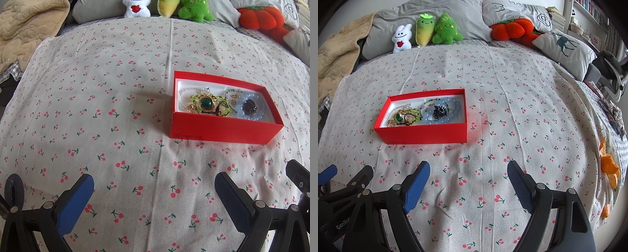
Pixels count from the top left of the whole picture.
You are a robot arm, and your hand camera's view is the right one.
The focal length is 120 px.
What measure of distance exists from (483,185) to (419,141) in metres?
0.140

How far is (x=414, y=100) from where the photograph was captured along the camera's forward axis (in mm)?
236

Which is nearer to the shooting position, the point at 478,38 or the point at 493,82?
the point at 493,82

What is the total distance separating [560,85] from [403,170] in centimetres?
56.6

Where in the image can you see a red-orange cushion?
(512, 29)

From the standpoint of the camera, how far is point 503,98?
0.961 ft

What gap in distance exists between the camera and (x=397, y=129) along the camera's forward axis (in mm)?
181

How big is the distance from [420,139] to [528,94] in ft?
1.039

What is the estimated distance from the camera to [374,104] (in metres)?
0.275

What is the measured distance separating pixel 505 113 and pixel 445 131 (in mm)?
152

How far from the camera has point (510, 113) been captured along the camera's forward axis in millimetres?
268

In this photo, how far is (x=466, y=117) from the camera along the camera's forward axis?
0.188 m

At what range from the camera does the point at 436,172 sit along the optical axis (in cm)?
19.3

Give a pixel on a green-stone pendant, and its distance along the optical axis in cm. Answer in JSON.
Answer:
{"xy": [398, 117], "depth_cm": 19.8}

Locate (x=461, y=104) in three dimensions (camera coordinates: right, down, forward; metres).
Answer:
(-0.017, -0.053, 0.230)

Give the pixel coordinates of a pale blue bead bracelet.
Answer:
(428, 119)

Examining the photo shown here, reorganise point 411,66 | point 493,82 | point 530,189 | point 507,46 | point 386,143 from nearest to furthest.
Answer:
1. point 530,189
2. point 386,143
3. point 493,82
4. point 411,66
5. point 507,46

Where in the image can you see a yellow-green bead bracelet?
(414, 112)

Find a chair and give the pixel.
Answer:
[612, 77]

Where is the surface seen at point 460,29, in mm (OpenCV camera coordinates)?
(-55, -607, 523)

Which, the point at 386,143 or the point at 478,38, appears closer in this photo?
the point at 386,143

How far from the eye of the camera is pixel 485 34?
59.8 centimetres

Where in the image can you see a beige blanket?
[335, 56]
